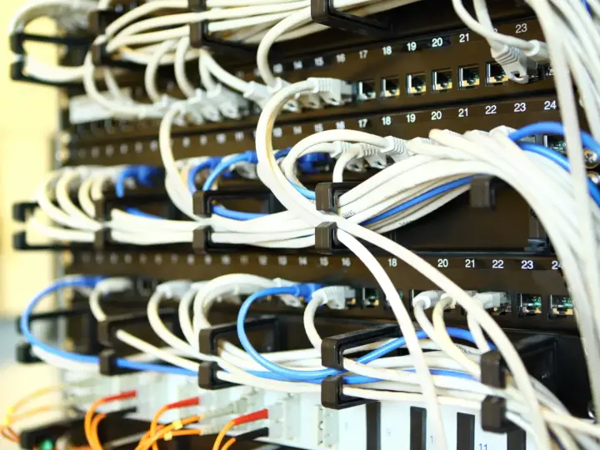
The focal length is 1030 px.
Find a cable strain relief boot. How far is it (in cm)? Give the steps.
Location: (514, 63)
Edge pixels: (492, 47), (531, 76)
Apparent size = sqrt((531 - 492)^2 + (76 - 47)^2) = 49 px
Real size: about 3.0 cm
Depth = focal length * real size / apparent size = 1030 * 3.0 / 49 = 63.1 cm
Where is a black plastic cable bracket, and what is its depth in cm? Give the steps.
Location: (497, 377)
Edge pixels: (482, 427), (547, 335)
Apparent size = sqrt((547 - 482)^2 + (427 - 335)^2) = 113 px
Real size: about 6.3 cm
Depth = focal length * real size / apparent size = 1030 * 6.3 / 113 = 57.4 cm
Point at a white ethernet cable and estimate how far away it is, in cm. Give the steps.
Location: (386, 243)
Edge pixels: (261, 116), (548, 443)
Apparent size = sqrt((548 - 261)^2 + (443 - 116)^2) = 435 px
Real size: about 26.6 cm
Depth = focal length * real size / apparent size = 1030 * 26.6 / 435 = 63.0 cm
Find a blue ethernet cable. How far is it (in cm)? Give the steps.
Location: (323, 372)
Edge pixels: (238, 333), (473, 342)
Apparent size = sqrt((473 - 238)^2 + (342 - 333)^2) = 235 px
Real size: about 14.8 cm
Depth = focal length * real size / apparent size = 1030 * 14.8 / 235 = 64.9 cm
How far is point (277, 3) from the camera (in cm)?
68.3
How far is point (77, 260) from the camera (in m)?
0.92
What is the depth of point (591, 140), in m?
0.57
